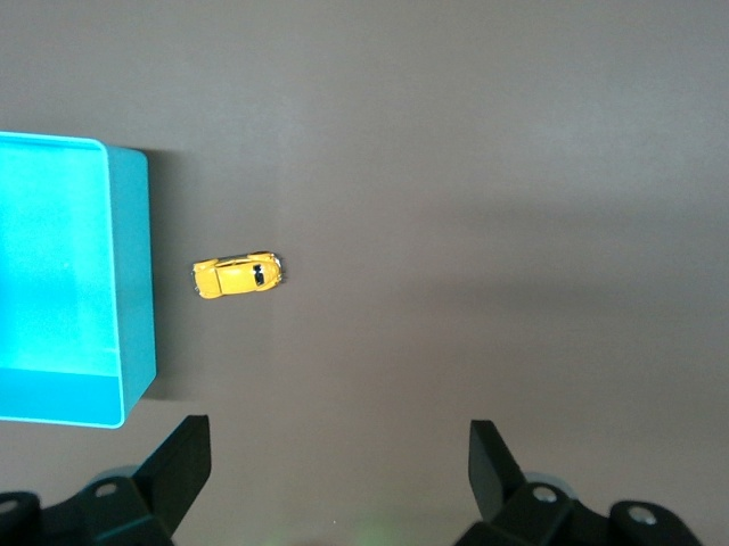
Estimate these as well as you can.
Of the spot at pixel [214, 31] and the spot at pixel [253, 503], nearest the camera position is the spot at pixel [214, 31].
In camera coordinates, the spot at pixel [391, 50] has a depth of 0.50 meters.
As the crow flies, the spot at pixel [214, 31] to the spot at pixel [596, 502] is 0.80 meters.
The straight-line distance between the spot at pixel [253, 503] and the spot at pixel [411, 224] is 0.47 meters.
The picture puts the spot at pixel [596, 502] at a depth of 0.64 meters.
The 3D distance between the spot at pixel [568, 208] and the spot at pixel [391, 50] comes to 0.28 meters.
